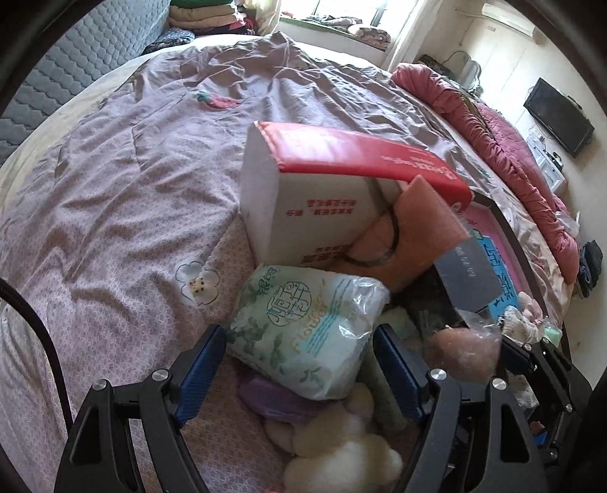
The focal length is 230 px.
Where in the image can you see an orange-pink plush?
(413, 227)

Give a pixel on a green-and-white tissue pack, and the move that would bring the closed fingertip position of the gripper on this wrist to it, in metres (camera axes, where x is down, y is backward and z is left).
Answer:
[304, 330], offset (-0.006, 0.031, -0.001)

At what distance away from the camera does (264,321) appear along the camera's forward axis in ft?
0.354

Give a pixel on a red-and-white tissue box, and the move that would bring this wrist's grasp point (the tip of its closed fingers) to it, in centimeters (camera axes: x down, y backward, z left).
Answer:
[304, 197], offset (-6.6, 2.5, -0.2)

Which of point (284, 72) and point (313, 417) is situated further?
point (284, 72)

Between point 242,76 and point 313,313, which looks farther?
point 242,76

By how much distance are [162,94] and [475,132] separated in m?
1.043

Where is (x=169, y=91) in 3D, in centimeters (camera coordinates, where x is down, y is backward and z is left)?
(-28.2, -25.2, 21.4)

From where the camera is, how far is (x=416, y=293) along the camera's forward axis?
0.463 feet

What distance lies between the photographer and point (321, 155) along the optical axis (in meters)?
0.107

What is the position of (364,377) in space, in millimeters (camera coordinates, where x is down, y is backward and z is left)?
(65, -120, -36)

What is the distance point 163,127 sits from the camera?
206mm

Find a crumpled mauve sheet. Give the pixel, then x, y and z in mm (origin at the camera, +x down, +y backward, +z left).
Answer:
(133, 151), at (-120, -176, 176)

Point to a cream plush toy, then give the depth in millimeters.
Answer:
(341, 447), 84 millimeters

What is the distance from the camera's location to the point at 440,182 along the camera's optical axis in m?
0.138

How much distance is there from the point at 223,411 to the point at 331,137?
16.5 cm

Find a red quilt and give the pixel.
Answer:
(512, 151)

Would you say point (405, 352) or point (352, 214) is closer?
point (405, 352)

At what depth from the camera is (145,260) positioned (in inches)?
4.97

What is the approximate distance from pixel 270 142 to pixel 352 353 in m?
0.106

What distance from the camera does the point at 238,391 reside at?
0.107 meters

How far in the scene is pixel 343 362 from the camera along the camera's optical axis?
8.9 cm

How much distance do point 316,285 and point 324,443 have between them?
77 millimetres
